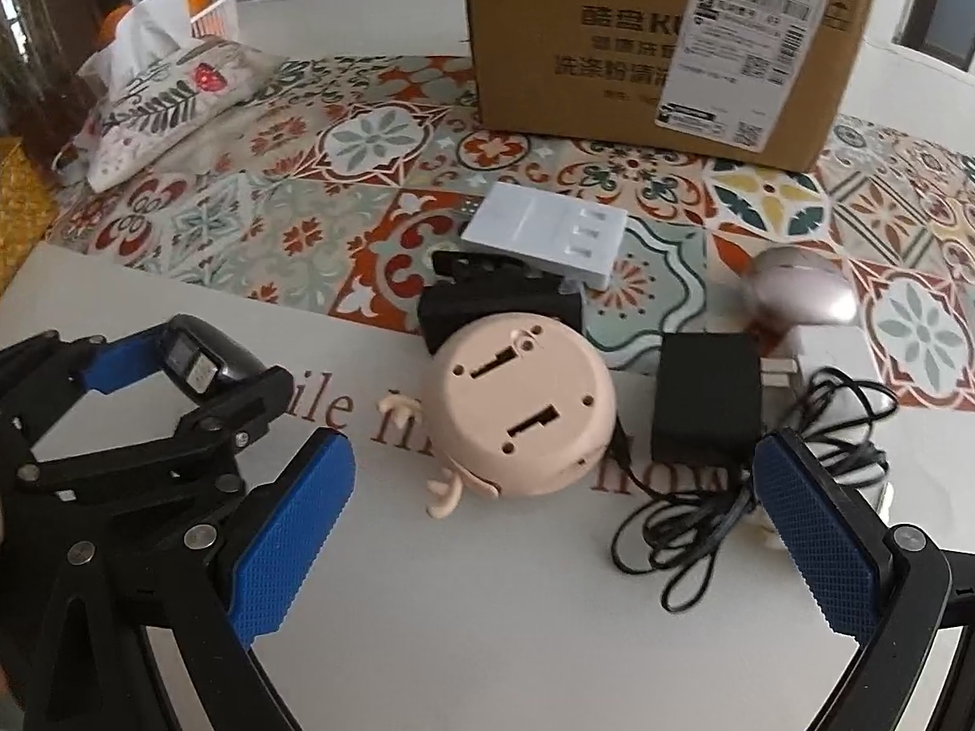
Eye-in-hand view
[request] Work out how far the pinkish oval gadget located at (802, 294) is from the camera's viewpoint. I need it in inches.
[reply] 8.2 in
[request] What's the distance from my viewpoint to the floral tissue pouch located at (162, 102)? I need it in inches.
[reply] 12.3 in
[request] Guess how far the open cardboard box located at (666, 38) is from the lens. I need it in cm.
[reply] 24.8 cm
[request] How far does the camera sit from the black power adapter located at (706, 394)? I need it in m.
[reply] 0.174 m
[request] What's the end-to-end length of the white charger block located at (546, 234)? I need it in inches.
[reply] 3.0 in
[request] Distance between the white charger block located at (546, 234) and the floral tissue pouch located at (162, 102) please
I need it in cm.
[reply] 37.8 cm
